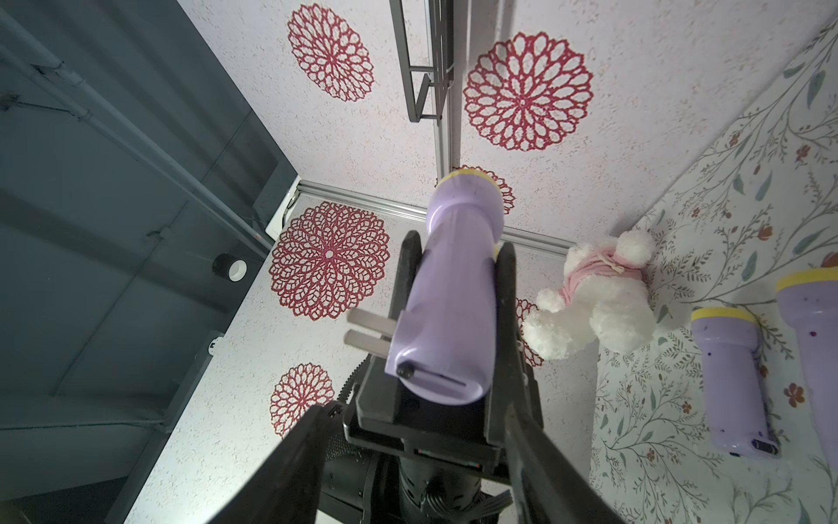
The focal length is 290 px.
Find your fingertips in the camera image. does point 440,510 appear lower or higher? Lower
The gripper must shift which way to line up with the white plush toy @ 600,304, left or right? right
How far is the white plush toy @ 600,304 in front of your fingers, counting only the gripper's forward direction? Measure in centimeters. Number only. 28.2
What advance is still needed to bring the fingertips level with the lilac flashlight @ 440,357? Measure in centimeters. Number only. 1.0
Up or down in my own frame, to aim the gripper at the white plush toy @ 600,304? down
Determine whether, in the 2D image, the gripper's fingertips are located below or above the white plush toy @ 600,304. Below
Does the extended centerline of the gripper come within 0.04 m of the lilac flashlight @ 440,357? Yep
